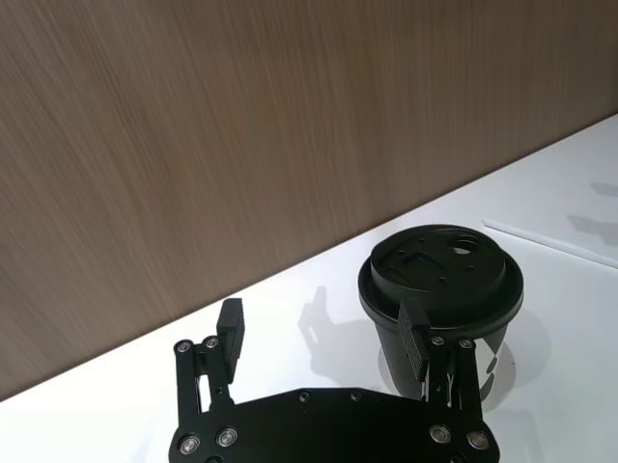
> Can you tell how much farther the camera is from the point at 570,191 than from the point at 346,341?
Approx. 123 millimetres
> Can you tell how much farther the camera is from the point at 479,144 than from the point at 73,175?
Approx. 191 millimetres
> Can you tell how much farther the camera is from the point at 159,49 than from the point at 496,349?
Approx. 85 millimetres
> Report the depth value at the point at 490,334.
Approx. 185 millimetres
